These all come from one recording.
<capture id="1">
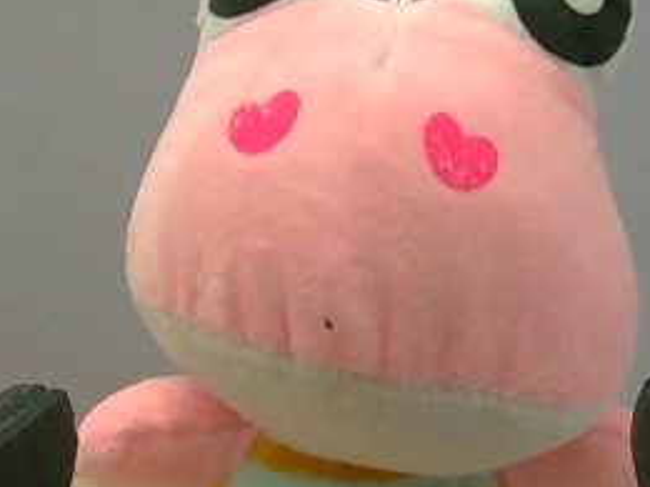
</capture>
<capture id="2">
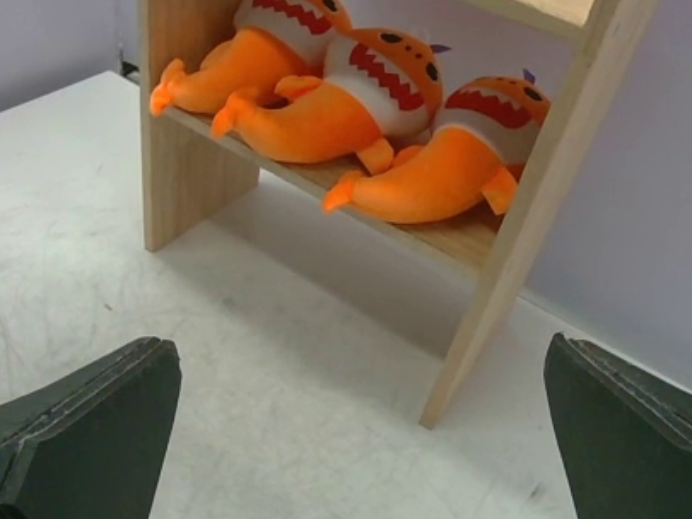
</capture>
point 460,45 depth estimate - 766 millimetres.
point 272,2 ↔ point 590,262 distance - 481 millimetres.
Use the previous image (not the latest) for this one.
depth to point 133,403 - 216 millimetres.
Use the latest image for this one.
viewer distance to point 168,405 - 143 millimetres.
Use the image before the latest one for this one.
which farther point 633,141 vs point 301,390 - Point 633,141.
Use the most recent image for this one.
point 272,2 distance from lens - 658 millimetres.
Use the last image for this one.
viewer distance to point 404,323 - 789 millimetres.
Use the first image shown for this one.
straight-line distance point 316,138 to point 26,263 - 241 millimetres.
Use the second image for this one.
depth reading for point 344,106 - 593 millimetres.
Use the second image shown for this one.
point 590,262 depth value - 823 millimetres.
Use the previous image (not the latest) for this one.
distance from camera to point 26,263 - 388 millimetres.
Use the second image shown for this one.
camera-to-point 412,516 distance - 611 millimetres.
